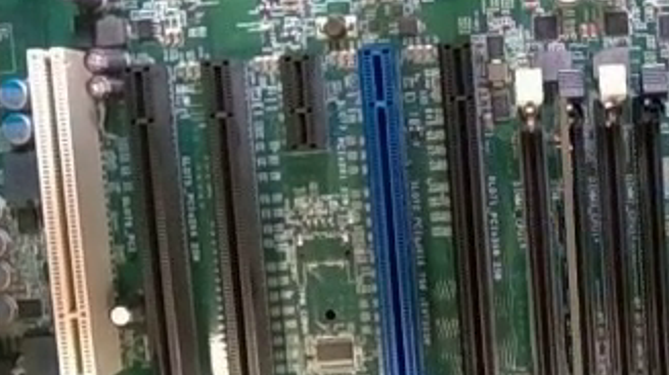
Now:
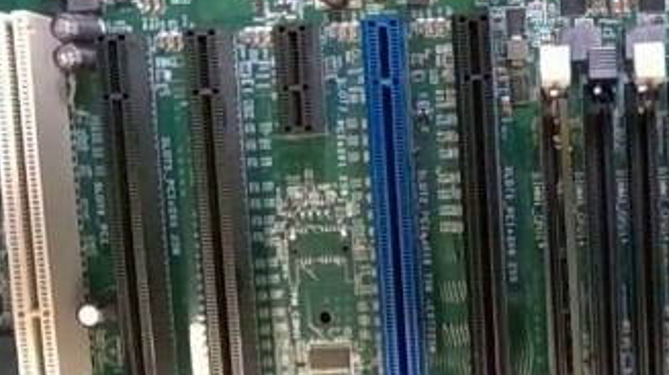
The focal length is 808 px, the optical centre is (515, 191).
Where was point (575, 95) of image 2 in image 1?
[549, 111]
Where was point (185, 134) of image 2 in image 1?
[203, 153]
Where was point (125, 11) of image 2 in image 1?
[148, 44]
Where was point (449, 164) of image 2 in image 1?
[438, 175]
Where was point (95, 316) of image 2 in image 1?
[125, 316]
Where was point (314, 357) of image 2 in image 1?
[320, 350]
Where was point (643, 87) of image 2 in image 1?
[609, 103]
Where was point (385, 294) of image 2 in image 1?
[383, 292]
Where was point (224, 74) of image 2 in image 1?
[237, 99]
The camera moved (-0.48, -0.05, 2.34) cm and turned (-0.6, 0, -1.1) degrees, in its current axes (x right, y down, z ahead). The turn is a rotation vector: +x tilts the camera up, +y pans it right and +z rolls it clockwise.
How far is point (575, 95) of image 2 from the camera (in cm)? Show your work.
Same point in image 1: (549, 111)
Lens distortion: small
Without the rotation = (549, 111) rotated by (0.6, 0, 1.1) degrees = (551, 103)
Disparity in x = 551 - 575 = -24 px
Pixels from centre = 551 - 515 = 36 px
Depth = (focal length · move right - pixels from centre · move ahead) / disparity = (808 · (-0.48) - 36 · 2.34) / (-24) = (-387.84 - 84.24) / (-24) = -472.08 / (-24) = 19.7 cm
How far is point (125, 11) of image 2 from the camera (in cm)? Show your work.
Same point in image 1: (148, 44)
Lens distortion: small
Without the rotation = (148, 44) rotated by (0.6, 0, 1.1) degrees = (150, 28)
Disparity in x = 150 - 125 = 25 px
Pixels from centre = 150 - 515 = -365 px
Depth = (focal length · move right - pixels from centre · move ahead) / disparity = (808 · (-0.48) - (-365) · 2.34) / 25 = (-387.84 - (-854.1)) / 25 = 466.26 / 25 = 18.7 cm
